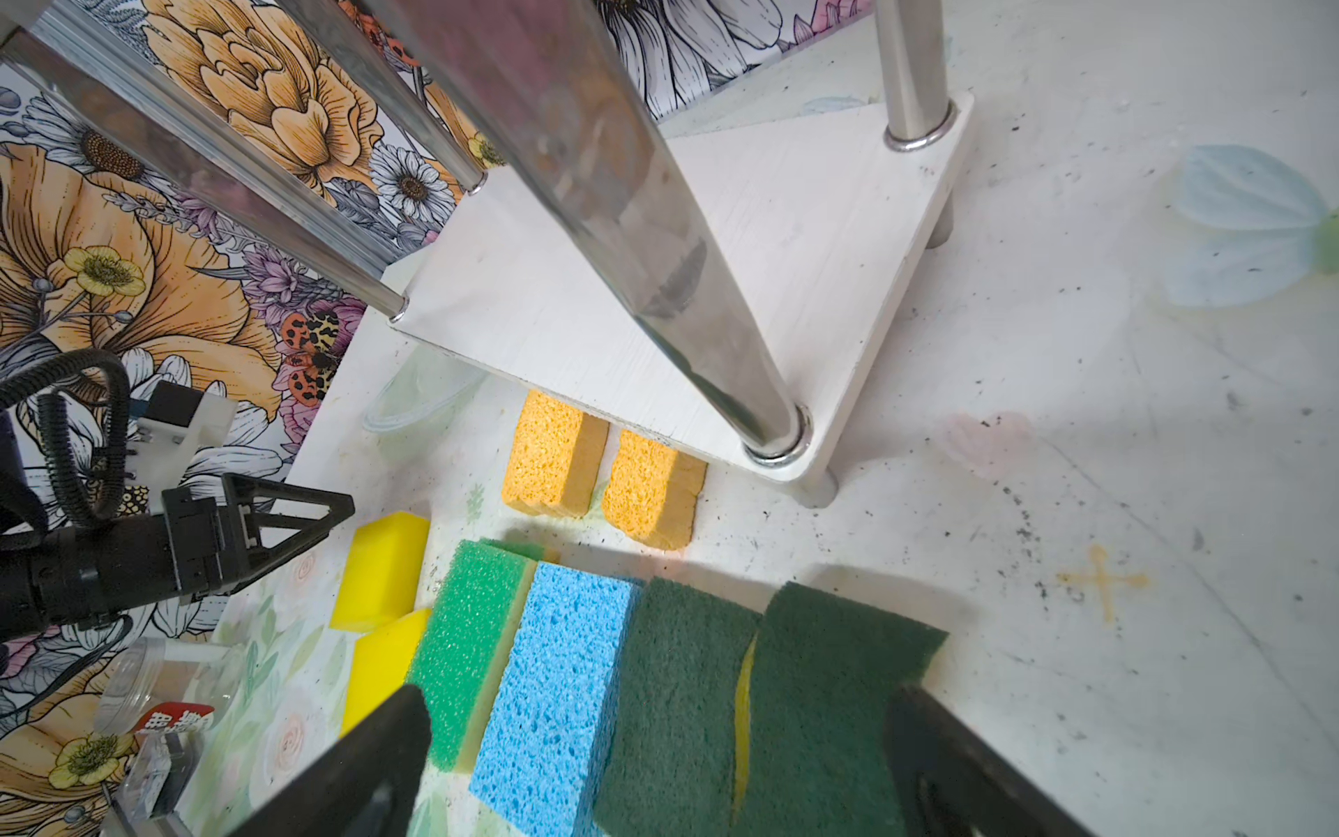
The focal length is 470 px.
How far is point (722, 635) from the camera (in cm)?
22.4
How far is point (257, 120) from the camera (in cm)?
64.5
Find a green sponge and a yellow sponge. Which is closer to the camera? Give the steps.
Green sponge: at (667, 786), depth ≈ 21.1 cm
Yellow sponge: at (379, 585), depth ≈ 38.5 cm
Comparison: 21.1 < 38.5
Closer to the camera: green sponge
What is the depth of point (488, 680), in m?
0.274
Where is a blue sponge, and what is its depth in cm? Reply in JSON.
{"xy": [551, 722], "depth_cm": 24.7}
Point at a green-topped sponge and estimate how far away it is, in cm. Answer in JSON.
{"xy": [839, 652], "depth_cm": 19.3}
